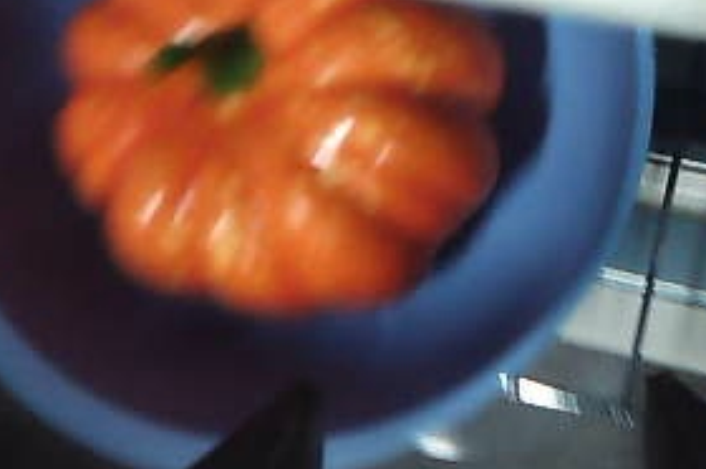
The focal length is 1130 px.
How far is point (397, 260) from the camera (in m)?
0.199
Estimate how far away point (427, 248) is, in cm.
20.7
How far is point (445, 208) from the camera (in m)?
0.201
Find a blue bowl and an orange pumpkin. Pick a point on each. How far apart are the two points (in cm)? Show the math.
Blue bowl: pixel (139, 374), depth ≈ 20.6 cm
Orange pumpkin: pixel (273, 137), depth ≈ 19.0 cm
Gap in the image plane ≈ 5.1 cm
Depth gap = 20.6 - 19.0 = 1.6 cm
Straight-line distance = √(gap in the image plane² + depth gap²) = √(5.1² + 1.6²) = 5.3 cm
